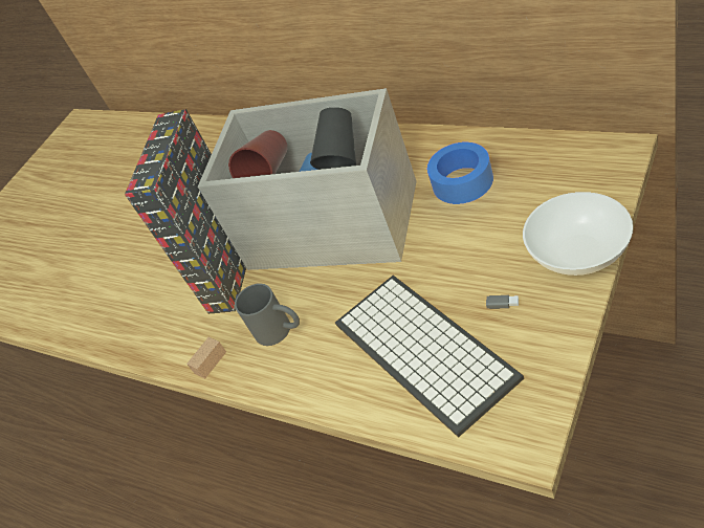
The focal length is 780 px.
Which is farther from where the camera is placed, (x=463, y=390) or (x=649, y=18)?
(x=649, y=18)

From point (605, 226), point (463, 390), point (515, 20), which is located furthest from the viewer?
point (515, 20)

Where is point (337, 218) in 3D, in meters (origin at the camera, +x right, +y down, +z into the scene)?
(-0.024, -0.076, 1.294)

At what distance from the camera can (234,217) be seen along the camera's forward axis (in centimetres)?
134.1

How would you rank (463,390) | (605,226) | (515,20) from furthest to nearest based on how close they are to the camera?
(515,20) → (605,226) → (463,390)

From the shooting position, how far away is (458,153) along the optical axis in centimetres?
143.4

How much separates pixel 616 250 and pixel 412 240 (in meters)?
0.344

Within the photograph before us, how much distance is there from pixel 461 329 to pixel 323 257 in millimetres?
305

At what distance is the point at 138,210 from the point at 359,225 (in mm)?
361

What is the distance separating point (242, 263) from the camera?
1441mm

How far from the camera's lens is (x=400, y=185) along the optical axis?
1371 mm

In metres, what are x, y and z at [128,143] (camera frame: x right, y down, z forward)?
(-0.546, -0.296, 1.874)

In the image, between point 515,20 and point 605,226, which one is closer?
point 605,226

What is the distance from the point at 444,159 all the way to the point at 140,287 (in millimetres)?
637

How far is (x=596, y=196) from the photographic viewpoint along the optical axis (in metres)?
1.252

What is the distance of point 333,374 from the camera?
1235 mm

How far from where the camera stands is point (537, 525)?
1.784 meters

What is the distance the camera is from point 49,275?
5.329 ft

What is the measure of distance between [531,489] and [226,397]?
19.90 inches

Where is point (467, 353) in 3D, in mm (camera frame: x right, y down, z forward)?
(173, 134, 1171)

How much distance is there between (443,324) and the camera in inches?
47.86

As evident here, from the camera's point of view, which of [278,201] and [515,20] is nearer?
[278,201]

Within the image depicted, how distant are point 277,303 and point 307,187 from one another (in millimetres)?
199
